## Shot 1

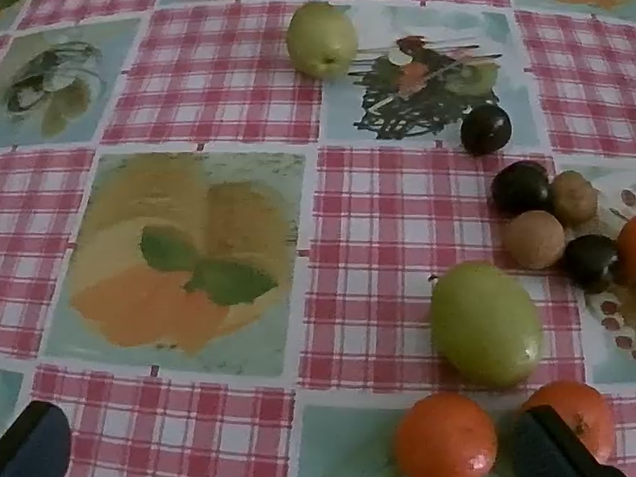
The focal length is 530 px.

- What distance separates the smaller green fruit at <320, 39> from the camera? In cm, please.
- 26.3 cm
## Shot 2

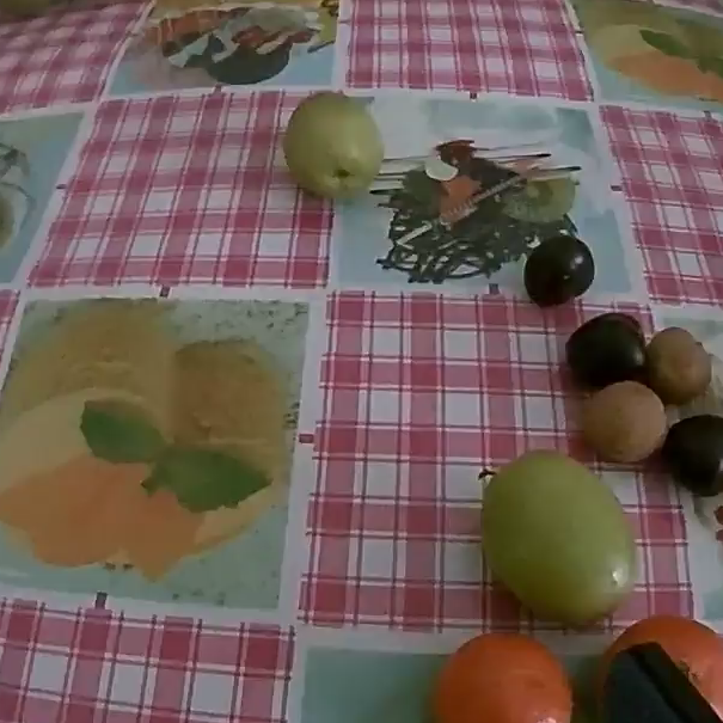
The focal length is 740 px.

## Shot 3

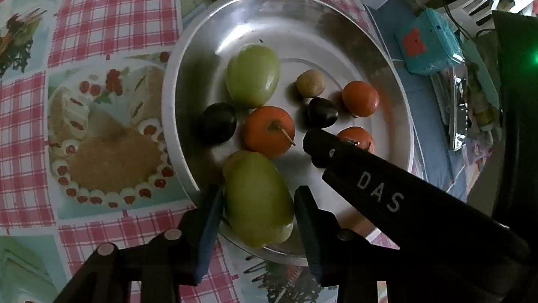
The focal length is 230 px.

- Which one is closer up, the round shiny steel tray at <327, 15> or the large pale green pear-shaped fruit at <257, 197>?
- the large pale green pear-shaped fruit
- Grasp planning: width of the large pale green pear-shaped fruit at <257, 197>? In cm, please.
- 3.1 cm
